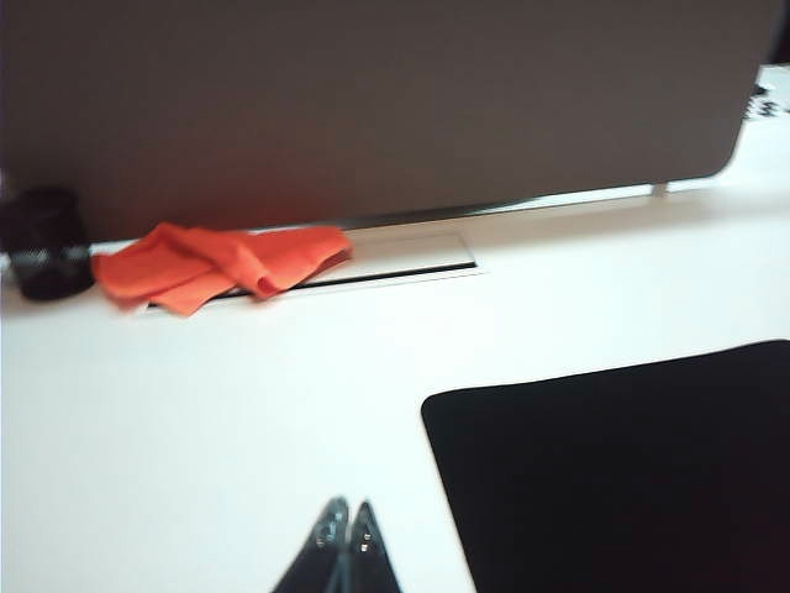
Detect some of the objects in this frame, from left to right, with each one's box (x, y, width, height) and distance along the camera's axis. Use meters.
1. dark gray panel: [2, 0, 779, 238], 0.633 m
2. orange cloth: [93, 222, 259, 93], 0.659 m
3. black mouse pad: [422, 341, 368, 252], 0.402 m

